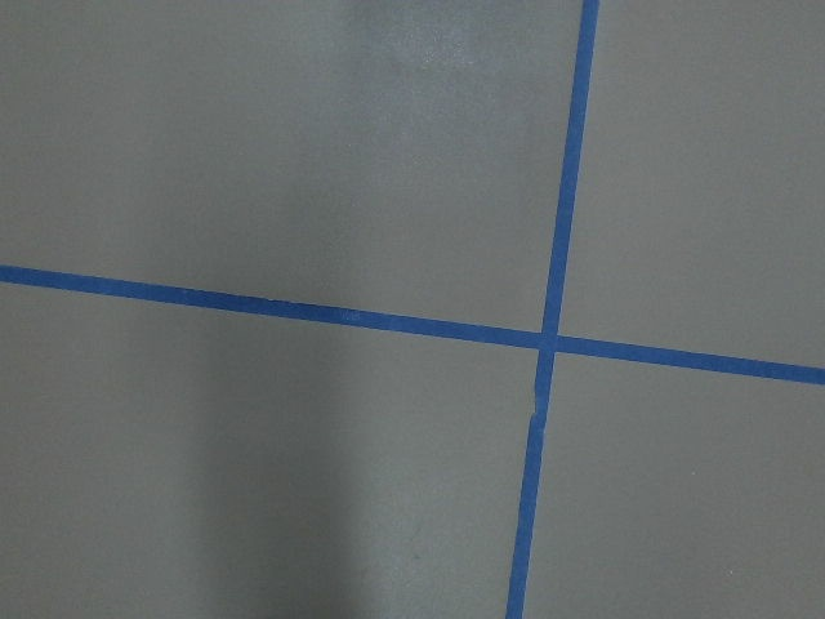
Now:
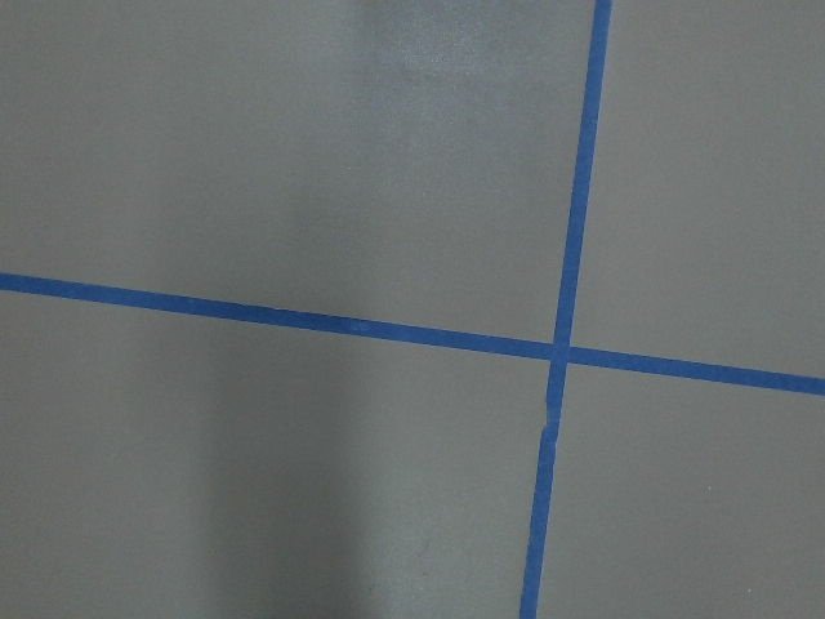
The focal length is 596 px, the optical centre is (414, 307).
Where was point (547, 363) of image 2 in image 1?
[535, 351]
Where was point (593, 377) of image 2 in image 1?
[581, 365]
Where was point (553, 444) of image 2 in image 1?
[541, 431]
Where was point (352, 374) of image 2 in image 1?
[344, 363]
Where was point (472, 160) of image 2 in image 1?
[462, 152]
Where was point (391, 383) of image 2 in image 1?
[382, 372]
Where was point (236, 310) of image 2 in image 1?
[230, 300]
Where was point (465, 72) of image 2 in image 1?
[455, 65]
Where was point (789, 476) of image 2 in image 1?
[772, 461]
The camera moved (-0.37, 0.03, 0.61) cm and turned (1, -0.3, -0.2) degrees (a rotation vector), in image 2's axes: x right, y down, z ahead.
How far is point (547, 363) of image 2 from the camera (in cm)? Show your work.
In image 1: (535, 351)
Lens distortion: small
Corrected for the turn = (535, 351) rotated by (-1, 0.3, 0.2) degrees = (538, 362)
Disparity in x = 538 - 547 = -9 px, too small to triangulate
Estimated depth ~ 35.7 cm
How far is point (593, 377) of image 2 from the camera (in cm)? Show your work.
In image 1: (581, 365)
Lens distortion: small
Corrected for the turn = (581, 365) rotated by (-1, 0.3, 0.2) degrees = (584, 376)
Disparity in x = 584 - 593 = -9 px, too small to triangulate
Estimated depth ~ 35.7 cm
